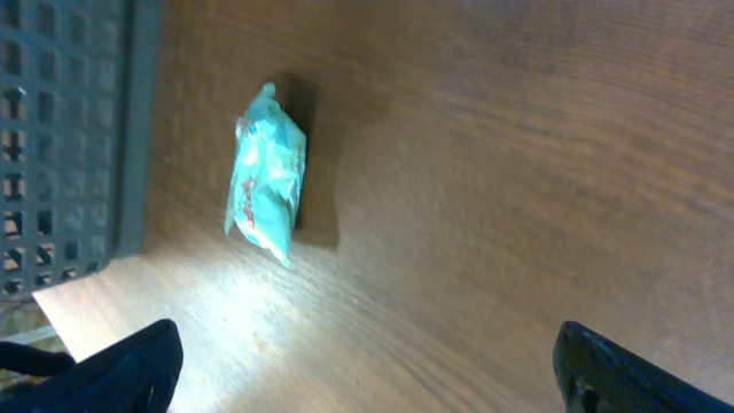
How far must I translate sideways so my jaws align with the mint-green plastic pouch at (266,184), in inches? 2.8 in to the left.
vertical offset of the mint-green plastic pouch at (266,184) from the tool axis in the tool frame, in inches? 1.1 in down.
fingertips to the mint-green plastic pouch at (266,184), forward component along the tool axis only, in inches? Approximately 7.2 in.
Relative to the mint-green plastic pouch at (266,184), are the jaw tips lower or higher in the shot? Lower.
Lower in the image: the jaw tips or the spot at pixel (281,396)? The spot at pixel (281,396).
